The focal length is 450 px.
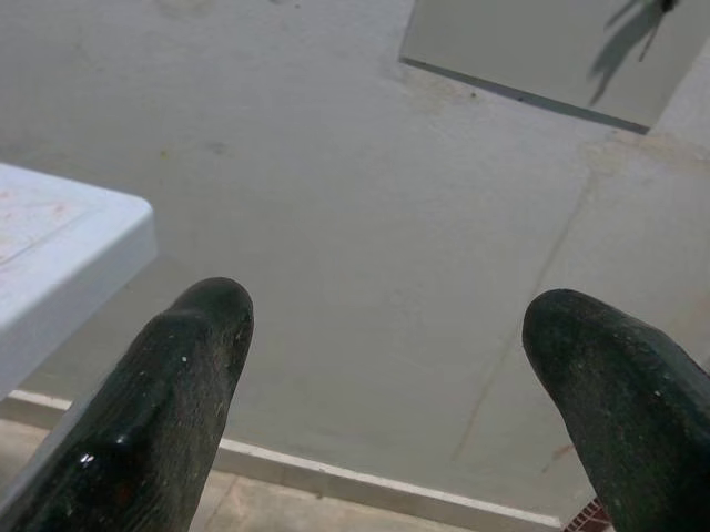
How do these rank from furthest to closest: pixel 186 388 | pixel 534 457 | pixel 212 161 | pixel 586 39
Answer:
pixel 534 457
pixel 212 161
pixel 586 39
pixel 186 388

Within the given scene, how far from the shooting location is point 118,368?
0.065m

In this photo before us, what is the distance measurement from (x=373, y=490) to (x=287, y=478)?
0.171 m

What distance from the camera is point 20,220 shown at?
12.32 inches

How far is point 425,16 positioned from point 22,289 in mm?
449

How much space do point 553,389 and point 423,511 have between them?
3.117 feet

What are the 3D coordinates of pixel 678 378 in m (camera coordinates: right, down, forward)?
(0.044, 0.015, 0.064)

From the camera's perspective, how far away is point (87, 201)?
0.347m

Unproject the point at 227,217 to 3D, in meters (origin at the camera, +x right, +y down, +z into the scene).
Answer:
(-0.190, -0.073, 0.635)

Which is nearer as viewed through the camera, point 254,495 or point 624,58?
point 624,58

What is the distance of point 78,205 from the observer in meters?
0.341

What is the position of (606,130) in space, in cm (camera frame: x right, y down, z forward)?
(28.2, -16.3, 53.1)

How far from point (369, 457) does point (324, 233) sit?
479mm

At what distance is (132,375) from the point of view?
0.063m

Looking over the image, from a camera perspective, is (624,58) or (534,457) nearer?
(624,58)

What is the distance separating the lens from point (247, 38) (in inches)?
20.33

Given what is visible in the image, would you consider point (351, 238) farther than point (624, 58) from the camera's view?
Yes

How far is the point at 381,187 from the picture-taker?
1.945 ft

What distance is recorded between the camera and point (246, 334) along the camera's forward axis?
98 mm

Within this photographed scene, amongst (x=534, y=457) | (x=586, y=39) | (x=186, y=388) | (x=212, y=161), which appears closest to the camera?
(x=186, y=388)

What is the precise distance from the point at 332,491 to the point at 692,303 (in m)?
0.712

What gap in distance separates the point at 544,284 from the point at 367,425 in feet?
1.333

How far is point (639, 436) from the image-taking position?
0.218 feet
